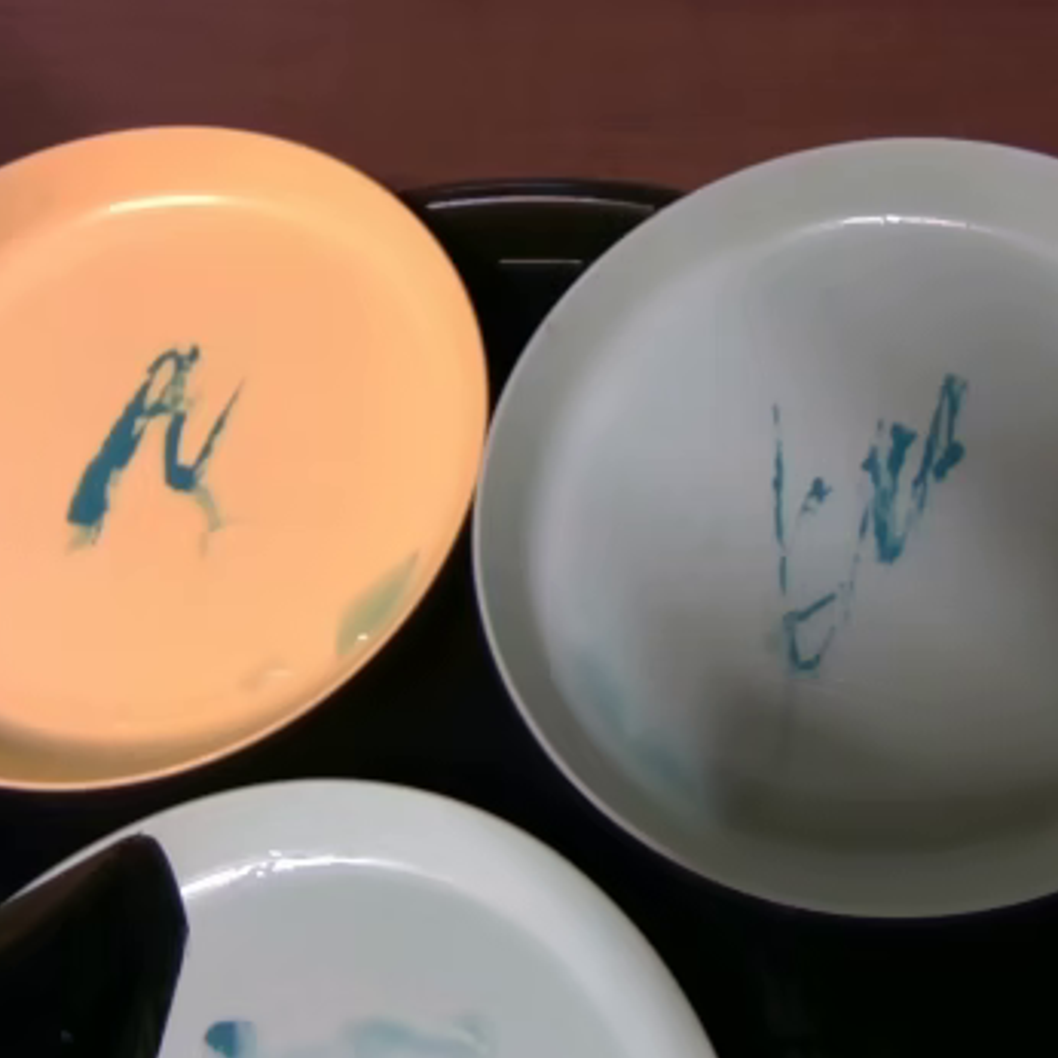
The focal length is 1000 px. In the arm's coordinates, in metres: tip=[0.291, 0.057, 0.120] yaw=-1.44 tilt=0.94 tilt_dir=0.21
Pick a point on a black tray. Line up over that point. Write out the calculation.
Black tray: pixel (472, 729)
Spot straight below the gripper: (698, 996)
Offset right in the picture ≈ -0.052 m
Offset up in the picture ≈ 0.058 m
Picture right, in the arm's axes = (cos(yaw), sin(yaw)) = (cos(-1.44), sin(-1.44)) = (0.130, -0.991)
Picture up, in the arm's axes = (-sin(yaw), cos(yaw)) = (0.991, 0.130)
Move = offset right × picture right + offset up × picture up = -0.052 × (0.130, -0.991) + 0.058 × (0.991, 0.130) = (0.051, 0.059) m
Goal = tip + move = (0.291, 0.057) + (0.051, 0.059) = (0.342, 0.116) m
Distance to move = √(0.051² + 0.059²) = 0.078 m
Lined up already (within 0.02 m)? 0.078 ≥ 0.02, so no
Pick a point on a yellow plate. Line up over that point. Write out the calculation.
Yellow plate: pixel (114, 454)
Spot straight below the gripper: (698, 996)
Offset right in the picture ≈ -0.151 m
Offset up in the picture ≈ 0.130 m
Picture right, in the arm's axes = (cos(yaw), sin(yaw)) = (cos(-1.44), sin(-1.44)) = (0.130, -0.991)
Picture up, in the arm's axes = (-sin(yaw), cos(yaw)) = (0.991, 0.130)
Move = offset right × picture right + offset up × picture up = -0.151 × (0.130, -0.991) + 0.130 × (0.991, 0.130) = (0.109, 0.167) m
Goal = tip + move = (0.291, 0.057) + (0.109, 0.167) = (0.400, 0.224) m
Distance to move = √(0.109² + 0.167²) = 0.199 m
Lined up already (within 0.02 m)? 0.199 ≥ 0.02, so no
